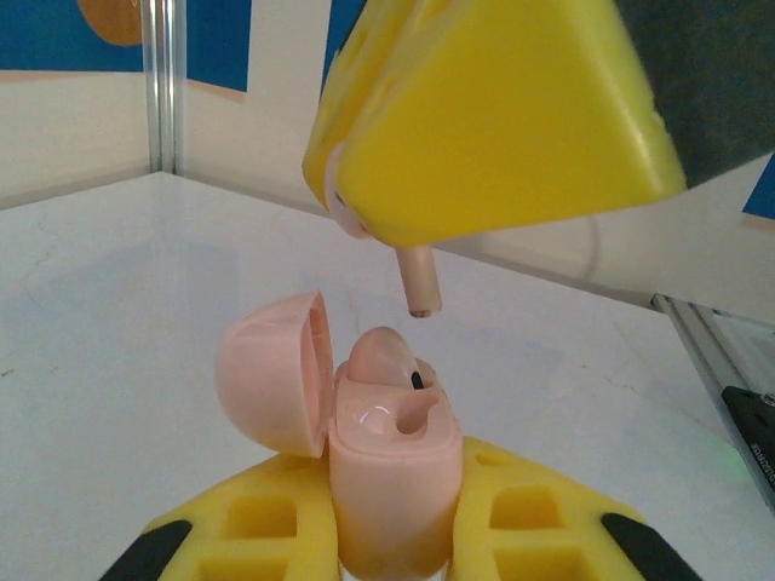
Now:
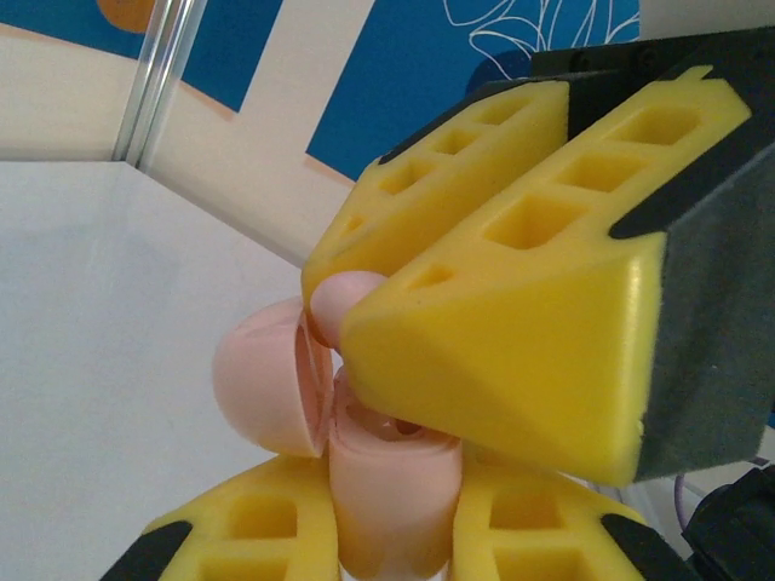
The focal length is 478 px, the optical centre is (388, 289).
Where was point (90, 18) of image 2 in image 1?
[88, 43]
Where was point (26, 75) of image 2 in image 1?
[52, 114]
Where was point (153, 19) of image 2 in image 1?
[144, 28]
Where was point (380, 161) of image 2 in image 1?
moved
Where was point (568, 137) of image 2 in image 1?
out of view
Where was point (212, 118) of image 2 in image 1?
[225, 105]
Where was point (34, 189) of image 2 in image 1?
[88, 212]
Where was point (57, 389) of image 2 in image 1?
[142, 365]
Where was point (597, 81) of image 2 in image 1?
out of view
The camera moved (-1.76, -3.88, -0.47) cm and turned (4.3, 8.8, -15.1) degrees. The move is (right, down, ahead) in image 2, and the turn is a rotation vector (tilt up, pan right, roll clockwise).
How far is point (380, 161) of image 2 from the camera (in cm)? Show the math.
In image 1: it moved, so can't triangulate
Depth by eye ≈ 9.3 cm
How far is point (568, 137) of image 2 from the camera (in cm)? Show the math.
In image 1: out of view, so can't triangulate
Depth by eye ≈ 8.6 cm
